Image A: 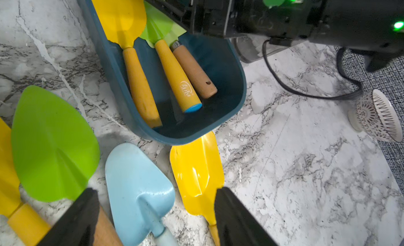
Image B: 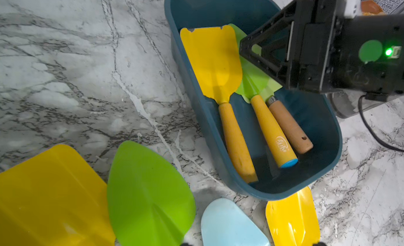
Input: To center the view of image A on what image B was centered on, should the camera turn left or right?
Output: Left.
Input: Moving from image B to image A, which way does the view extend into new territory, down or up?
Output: Down.
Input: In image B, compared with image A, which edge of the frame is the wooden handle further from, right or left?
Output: Left.
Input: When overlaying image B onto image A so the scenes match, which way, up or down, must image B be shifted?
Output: Up.
